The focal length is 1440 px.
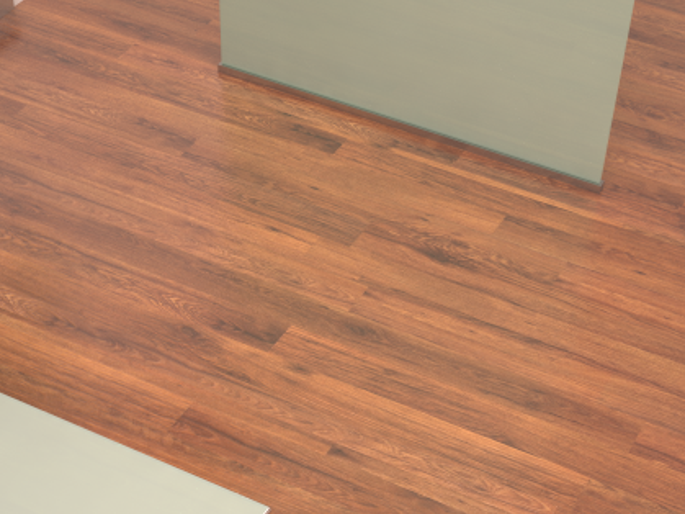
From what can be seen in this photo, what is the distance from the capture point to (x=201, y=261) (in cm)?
404

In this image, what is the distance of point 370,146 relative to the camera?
4499 millimetres

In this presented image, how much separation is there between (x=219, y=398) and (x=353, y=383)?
1.13ft

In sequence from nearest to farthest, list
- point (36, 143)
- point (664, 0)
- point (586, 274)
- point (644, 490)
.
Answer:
1. point (644, 490)
2. point (586, 274)
3. point (36, 143)
4. point (664, 0)

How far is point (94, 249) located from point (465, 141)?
3.93 feet

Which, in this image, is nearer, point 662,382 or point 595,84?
point 662,382

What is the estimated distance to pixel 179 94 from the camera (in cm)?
470

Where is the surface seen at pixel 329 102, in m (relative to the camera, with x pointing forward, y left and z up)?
(4.65, 0.04, 0.48)

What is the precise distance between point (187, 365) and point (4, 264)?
2.18 feet

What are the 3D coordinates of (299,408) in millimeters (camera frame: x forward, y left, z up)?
(3592, 107, -378)

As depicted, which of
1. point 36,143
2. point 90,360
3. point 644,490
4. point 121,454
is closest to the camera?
point 121,454

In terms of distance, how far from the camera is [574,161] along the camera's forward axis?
4332 mm

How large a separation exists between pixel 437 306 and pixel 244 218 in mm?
656

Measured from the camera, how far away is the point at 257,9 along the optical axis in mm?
4598

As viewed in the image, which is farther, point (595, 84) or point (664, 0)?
point (664, 0)

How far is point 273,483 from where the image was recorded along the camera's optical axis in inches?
133

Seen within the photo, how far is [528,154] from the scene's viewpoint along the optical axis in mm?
4399

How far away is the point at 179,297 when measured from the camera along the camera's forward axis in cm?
391

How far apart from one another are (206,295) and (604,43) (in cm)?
130

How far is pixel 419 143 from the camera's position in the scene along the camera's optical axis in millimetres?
4520

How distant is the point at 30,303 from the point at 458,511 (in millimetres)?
1318

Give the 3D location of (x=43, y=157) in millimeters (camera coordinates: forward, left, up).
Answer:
(4399, 899, 293)

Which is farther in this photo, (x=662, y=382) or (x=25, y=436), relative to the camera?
(x=662, y=382)
